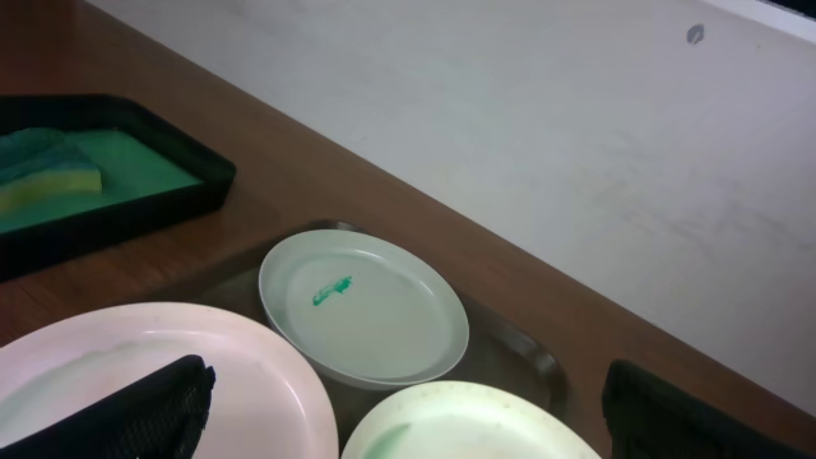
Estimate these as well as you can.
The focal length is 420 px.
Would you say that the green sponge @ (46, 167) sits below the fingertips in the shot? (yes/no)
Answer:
No
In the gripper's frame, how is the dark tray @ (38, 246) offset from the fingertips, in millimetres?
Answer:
244 millimetres to the left; 53 millimetres down; 168 millimetres forward
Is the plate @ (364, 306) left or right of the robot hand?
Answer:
Left
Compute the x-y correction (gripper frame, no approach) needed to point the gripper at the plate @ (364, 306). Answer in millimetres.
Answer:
39 millimetres to the left; 153 millimetres down
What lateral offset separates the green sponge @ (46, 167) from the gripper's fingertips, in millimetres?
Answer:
295 millimetres to the left
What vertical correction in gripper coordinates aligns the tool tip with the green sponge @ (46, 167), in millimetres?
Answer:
23 millimetres down
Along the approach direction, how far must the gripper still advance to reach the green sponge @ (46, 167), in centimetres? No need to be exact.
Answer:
25 centimetres
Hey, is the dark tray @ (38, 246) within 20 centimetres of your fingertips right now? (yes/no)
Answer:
No
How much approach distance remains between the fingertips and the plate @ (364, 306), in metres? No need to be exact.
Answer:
0.25 metres
